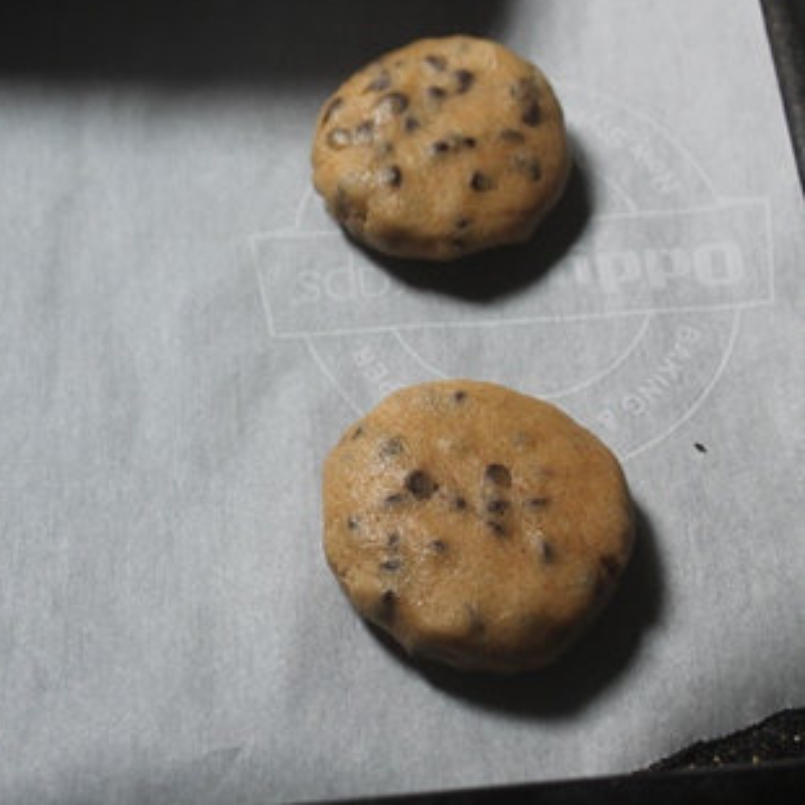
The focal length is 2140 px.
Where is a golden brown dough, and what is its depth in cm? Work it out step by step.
Pixel: (476, 525)
Opposite edges: (328, 460), (616, 582)
Span in the image = √((616 − 328)² + (582 − 460)²) = 313 px
Physical span ≈ 7.0 cm
Distance = focal length × physical span / span in the image = 2140 × 7.0 / 313 = 47.9 cm
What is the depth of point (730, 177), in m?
0.53
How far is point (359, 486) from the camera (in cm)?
48.6
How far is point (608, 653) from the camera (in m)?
0.48
